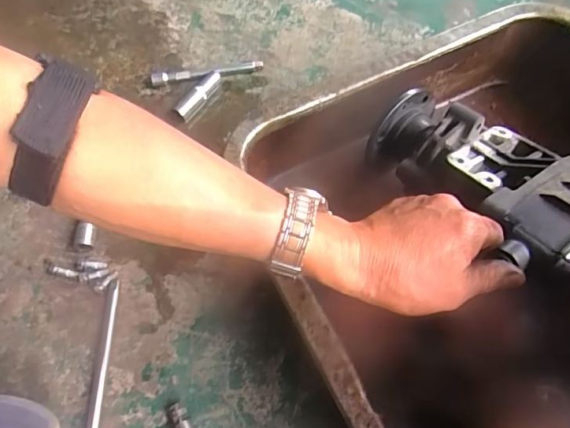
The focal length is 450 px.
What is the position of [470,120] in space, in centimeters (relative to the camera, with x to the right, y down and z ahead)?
(16.8, -8.4, 41.2)

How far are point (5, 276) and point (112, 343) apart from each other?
0.152 meters

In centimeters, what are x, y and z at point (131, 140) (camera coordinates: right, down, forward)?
(-7.9, -3.7, 22.8)

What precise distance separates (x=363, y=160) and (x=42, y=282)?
38.6 centimetres

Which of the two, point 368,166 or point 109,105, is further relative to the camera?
point 368,166

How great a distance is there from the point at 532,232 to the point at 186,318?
1.081 feet

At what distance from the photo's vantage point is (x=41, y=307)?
0.472m

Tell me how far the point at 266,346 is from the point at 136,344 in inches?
5.27

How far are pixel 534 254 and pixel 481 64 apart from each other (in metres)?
0.316

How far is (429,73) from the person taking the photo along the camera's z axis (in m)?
0.506

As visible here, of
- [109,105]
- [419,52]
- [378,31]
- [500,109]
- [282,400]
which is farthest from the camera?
[378,31]

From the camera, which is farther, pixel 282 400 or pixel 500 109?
pixel 500 109

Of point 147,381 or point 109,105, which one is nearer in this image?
point 109,105

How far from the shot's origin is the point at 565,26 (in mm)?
492

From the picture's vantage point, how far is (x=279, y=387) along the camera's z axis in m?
0.423

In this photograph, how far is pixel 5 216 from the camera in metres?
0.517

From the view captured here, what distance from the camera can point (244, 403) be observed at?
0.420 m

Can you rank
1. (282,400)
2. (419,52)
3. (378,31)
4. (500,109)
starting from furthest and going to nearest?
(378,31) > (500,109) > (419,52) > (282,400)

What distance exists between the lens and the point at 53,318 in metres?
0.467

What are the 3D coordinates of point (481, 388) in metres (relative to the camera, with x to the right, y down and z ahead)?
(0.169, 0.152, 0.386)

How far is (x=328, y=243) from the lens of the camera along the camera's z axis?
0.270m

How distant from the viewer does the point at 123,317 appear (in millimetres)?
464

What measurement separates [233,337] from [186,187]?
253 millimetres
